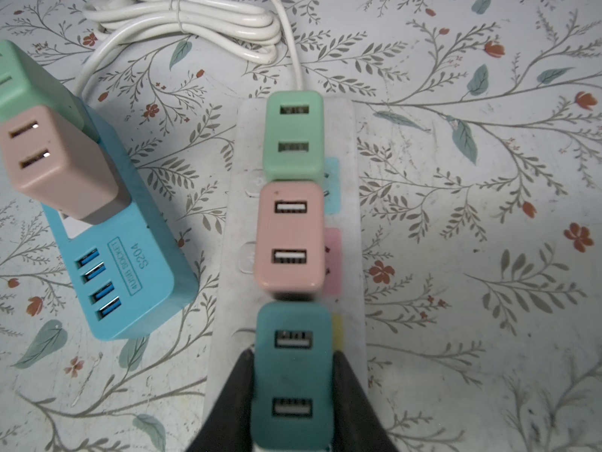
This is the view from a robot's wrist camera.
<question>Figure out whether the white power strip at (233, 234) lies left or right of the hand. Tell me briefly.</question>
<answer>Left for the white power strip at (233, 234).</answer>
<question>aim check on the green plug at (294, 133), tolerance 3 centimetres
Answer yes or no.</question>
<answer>No.</answer>
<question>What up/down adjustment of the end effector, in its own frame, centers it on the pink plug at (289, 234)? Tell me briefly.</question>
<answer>Go 4.1 centimetres up.</answer>
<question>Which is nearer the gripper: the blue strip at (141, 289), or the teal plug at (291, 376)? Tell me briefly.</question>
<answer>I'd say the teal plug.</answer>
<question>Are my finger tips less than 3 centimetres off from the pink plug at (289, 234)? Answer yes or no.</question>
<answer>No.</answer>
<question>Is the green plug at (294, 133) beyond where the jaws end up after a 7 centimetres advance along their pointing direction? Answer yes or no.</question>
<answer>No.</answer>
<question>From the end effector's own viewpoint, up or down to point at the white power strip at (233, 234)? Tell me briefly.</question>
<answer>Needs to go up.</answer>
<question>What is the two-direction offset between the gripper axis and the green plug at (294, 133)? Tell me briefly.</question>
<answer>Go 0.2 centimetres right and 7.0 centimetres up.</answer>
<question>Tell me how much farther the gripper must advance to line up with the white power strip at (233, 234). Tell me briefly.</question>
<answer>Approx. 6.3 centimetres.</answer>
